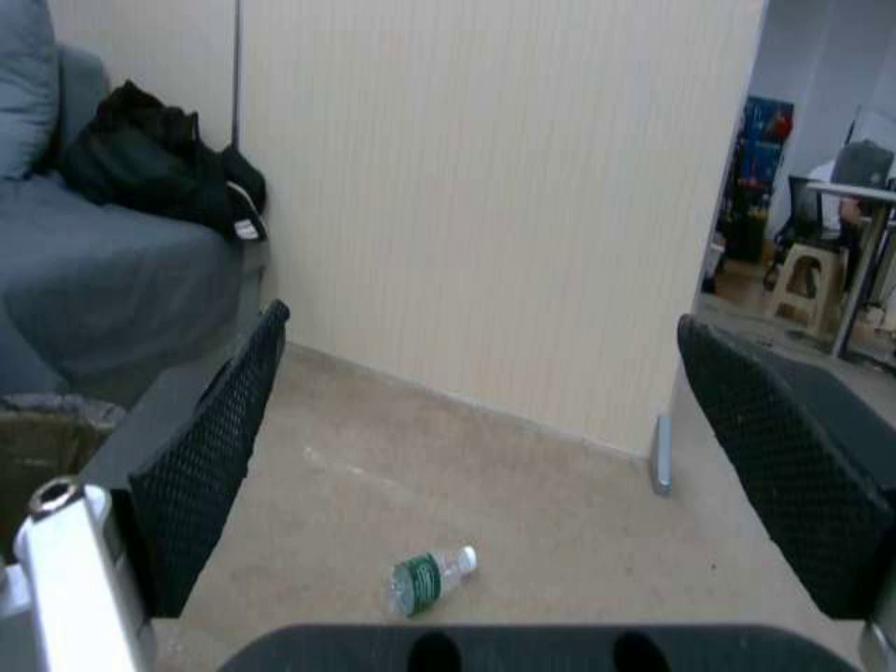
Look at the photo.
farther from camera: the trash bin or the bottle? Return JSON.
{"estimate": "bottle"}
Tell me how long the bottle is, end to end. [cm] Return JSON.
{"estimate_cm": 15.7}
